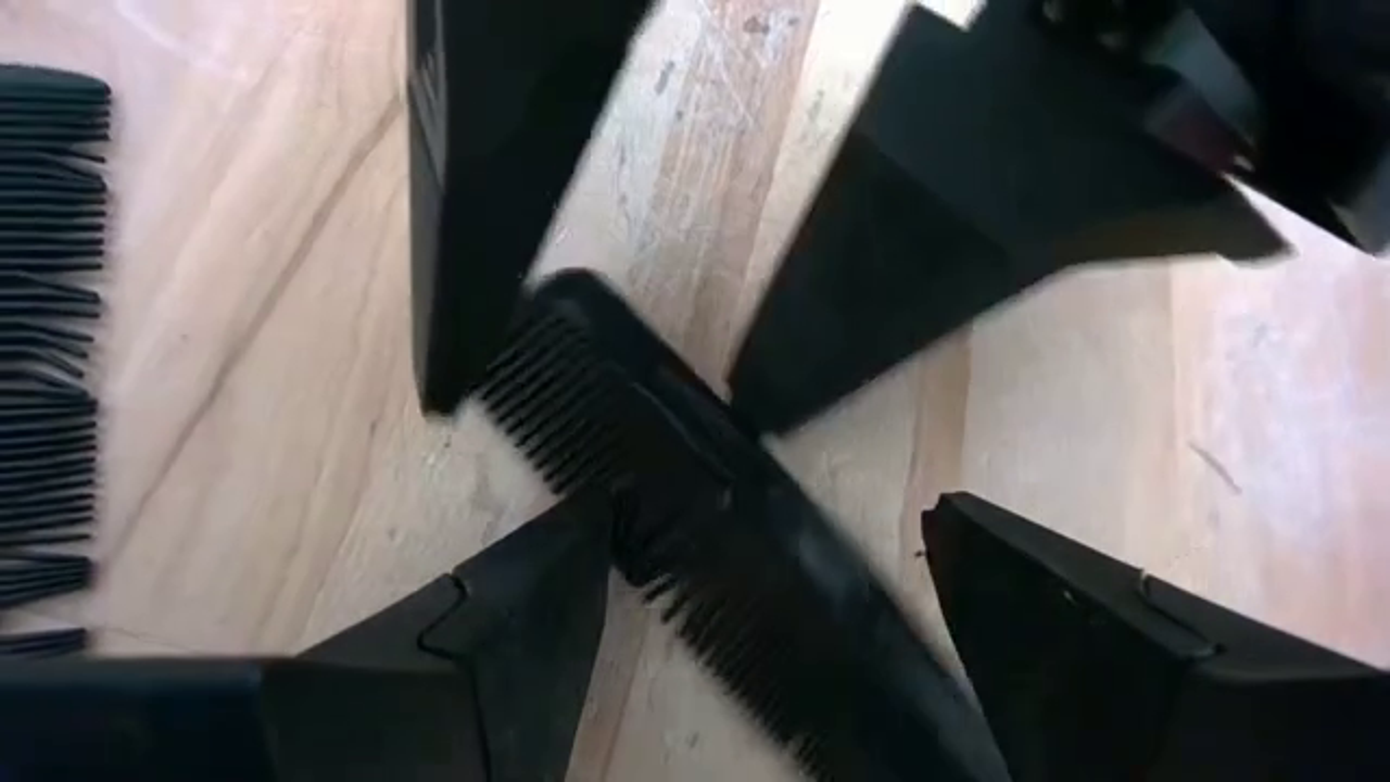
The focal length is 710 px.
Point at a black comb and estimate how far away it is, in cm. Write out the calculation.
Position in the image: (730, 550)
Edges: (673, 622), (808, 500)
Span in pixels = sqrt((808 - 673)^2 + (622 - 500)^2) = 182 px
True span ≈ 2.6 cm
Depth = focal length * true span / span in pixels = 710 * 2.6 / 182 = 10.1 cm
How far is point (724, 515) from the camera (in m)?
0.100
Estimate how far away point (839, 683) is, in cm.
9.9
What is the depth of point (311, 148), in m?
0.098
